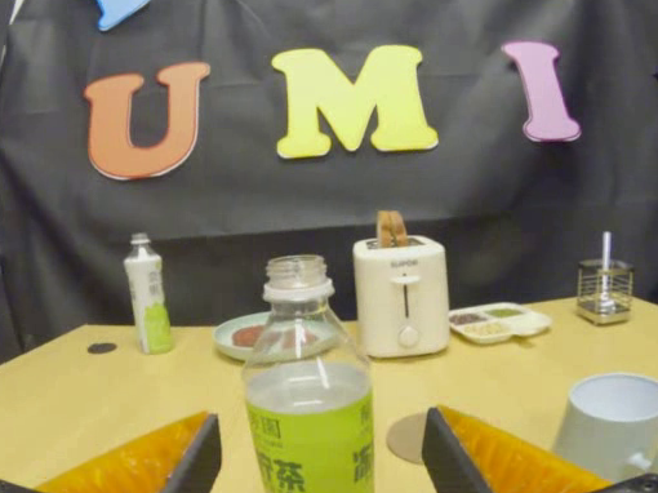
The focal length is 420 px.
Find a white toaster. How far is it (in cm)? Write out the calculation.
Pixel: (400, 294)
Edges: (358, 299), (447, 292)
Size in pixels = √((447 - 358)² + (299 - 292)²) = 89 px
Actual size ≈ 11.4 cm
Depth = focal length × actual size / size in pixels = 420 × 11.4 / 89 = 53.8 cm
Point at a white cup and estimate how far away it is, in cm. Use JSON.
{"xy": [616, 423], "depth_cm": 16.7}
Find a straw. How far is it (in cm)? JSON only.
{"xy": [607, 251], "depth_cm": 59.4}
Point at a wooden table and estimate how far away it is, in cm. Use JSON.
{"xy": [5, 434], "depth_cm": 28.5}
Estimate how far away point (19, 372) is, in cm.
46.7
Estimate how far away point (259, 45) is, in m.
0.845
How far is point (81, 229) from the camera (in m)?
0.822
